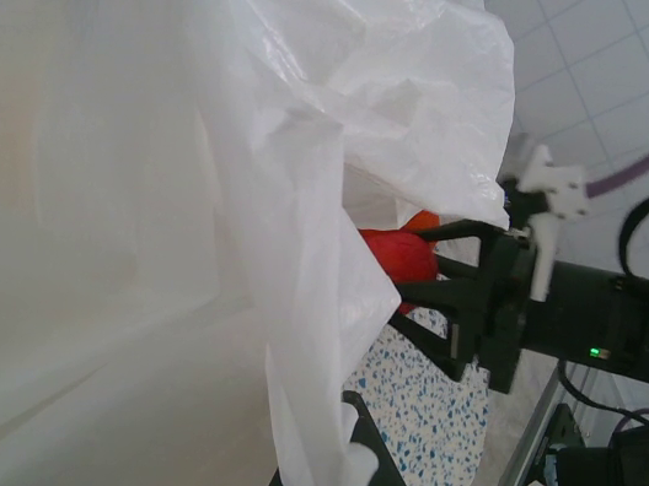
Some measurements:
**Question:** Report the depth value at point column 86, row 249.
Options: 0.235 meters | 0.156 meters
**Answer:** 0.235 meters

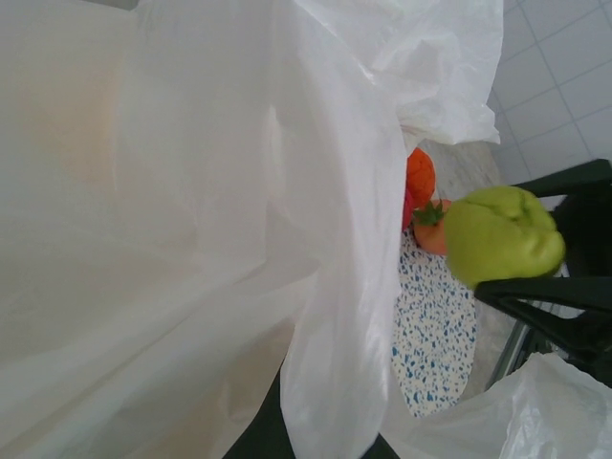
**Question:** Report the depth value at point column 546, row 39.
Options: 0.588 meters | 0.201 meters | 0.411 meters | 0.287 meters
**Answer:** 0.588 meters

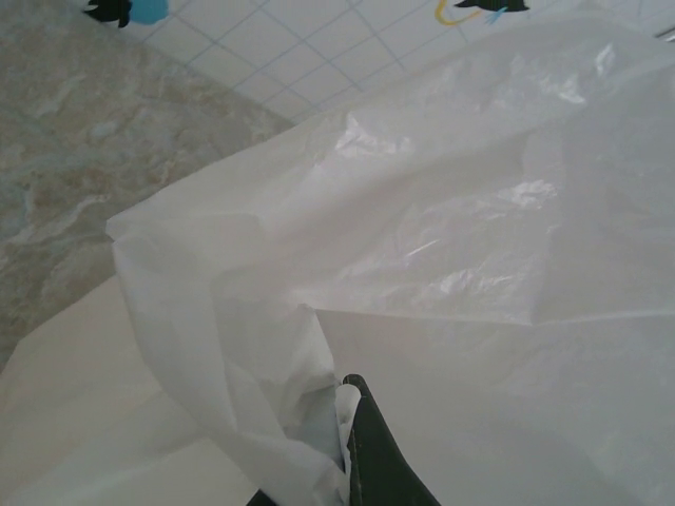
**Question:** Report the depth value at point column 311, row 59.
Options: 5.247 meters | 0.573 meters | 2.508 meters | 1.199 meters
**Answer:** 0.573 meters

